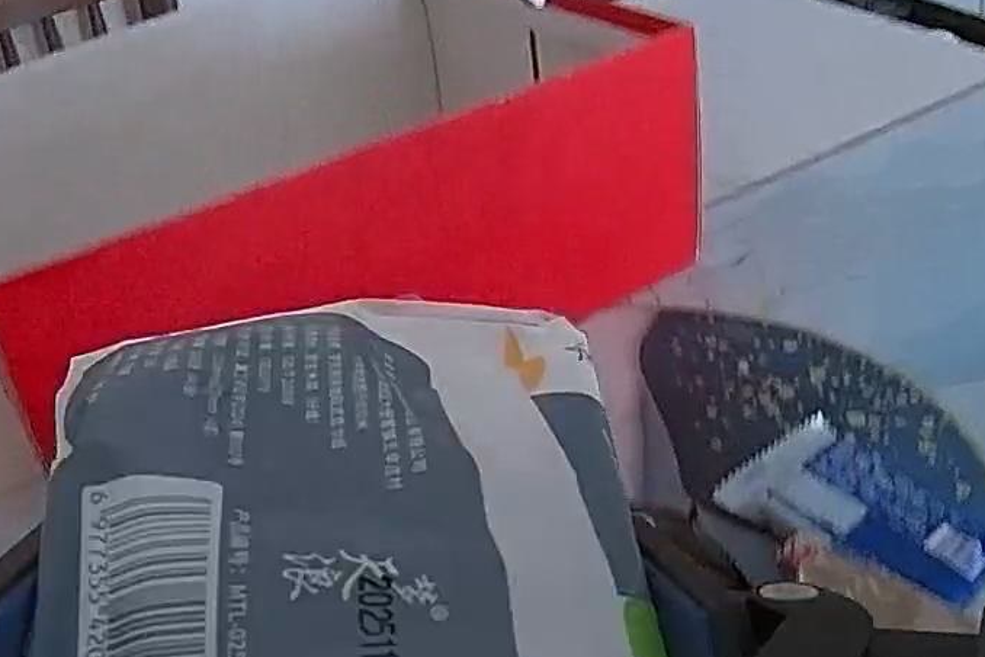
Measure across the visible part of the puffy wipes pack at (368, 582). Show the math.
True span ≈ 7.0 cm
Edge pixels: (40, 584), (644, 581)
Span in pixels = sqrt((644 - 40)^2 + (584 - 581)^2) = 604 px
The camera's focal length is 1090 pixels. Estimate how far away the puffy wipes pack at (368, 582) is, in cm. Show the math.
Distance = focal length * true span / span in pixels = 1090 * 7.0 / 604 = 12.6 cm
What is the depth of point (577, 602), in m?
0.118
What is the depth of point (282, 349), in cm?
15.8
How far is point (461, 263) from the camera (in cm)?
38.4
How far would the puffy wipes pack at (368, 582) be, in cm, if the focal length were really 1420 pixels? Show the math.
Distance = focal length * true span / span in pixels = 1420 * 7.0 / 604 = 16.5 cm
